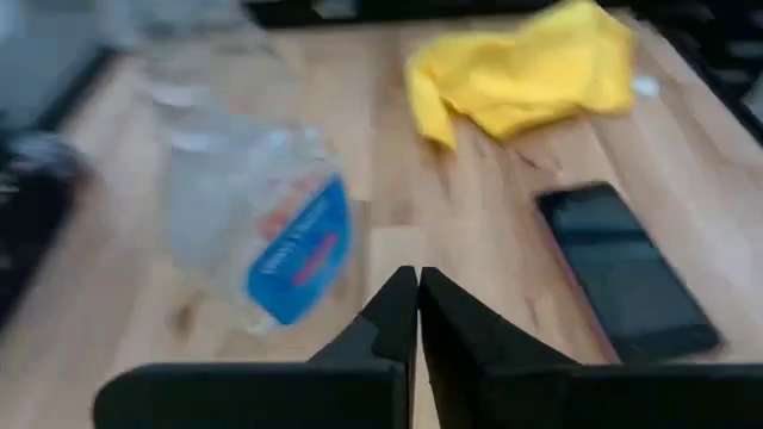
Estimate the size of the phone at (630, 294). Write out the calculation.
Real size: about 14.8 cm
Endpoints: (559, 191), (674, 357)
Size in pixels = sqrt((674 - 559)^2 + (357 - 191)^2) = 202 px
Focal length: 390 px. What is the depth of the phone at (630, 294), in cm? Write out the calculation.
Distance = focal length * real size / size in pixels = 390 * 14.8 / 202 = 28.6 cm
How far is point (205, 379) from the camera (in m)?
0.03
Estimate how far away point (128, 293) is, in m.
0.31
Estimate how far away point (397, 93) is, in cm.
45.2
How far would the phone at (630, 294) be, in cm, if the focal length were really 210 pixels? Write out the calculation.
Distance = focal length * real size / size in pixels = 210 * 14.8 / 202 = 15.4 cm
